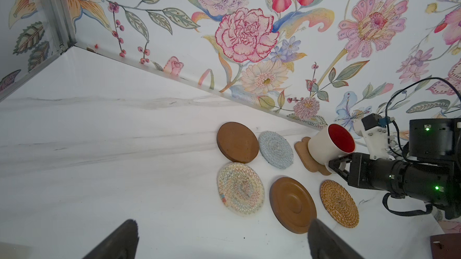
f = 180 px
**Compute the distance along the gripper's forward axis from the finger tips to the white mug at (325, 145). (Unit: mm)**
Looks like 318 millimetres.

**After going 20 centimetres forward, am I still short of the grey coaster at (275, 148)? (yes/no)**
Yes.

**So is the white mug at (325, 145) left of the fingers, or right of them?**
Right, that's it.

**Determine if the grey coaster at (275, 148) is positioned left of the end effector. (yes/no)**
No.

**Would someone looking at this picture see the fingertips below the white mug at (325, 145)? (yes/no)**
Yes.

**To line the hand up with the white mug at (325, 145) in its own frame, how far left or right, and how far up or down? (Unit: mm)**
The alignment correction needed for the white mug at (325, 145) in the gripper frame is 259 millimetres to the right and 145 millimetres down.

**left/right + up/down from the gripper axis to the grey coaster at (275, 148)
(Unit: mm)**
Shift 136 millimetres to the right and 159 millimetres down.

